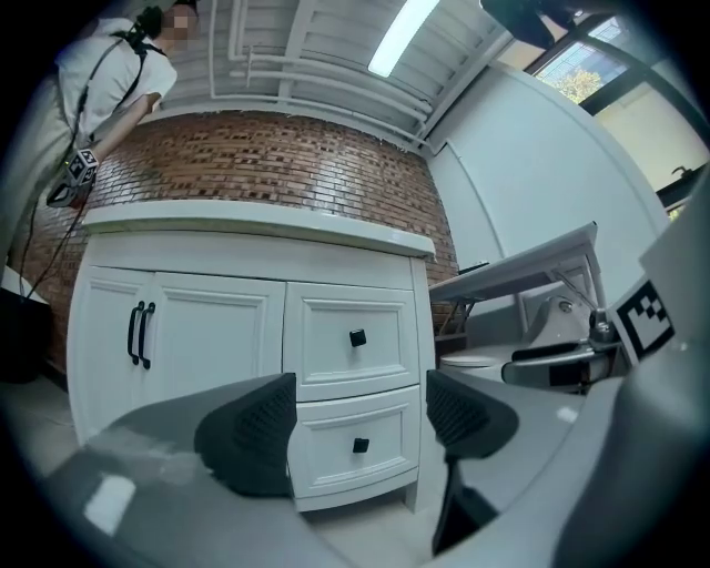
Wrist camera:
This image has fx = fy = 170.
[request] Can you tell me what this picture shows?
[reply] A wide-angle view past a gripper's open jaws shows a white cabinet with doors and drawers in a room with a brick wall, while a person stands off to the left.
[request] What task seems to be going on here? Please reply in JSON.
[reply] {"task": "possibly approaching a cabinet to open a drawer", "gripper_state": "open, holding nothing"}
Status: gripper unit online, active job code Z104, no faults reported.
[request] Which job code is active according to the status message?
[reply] Job code Z104.
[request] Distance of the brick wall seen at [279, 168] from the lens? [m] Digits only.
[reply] 0.907
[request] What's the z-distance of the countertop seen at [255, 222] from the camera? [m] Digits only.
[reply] 0.279
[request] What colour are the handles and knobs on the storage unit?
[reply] They are black.
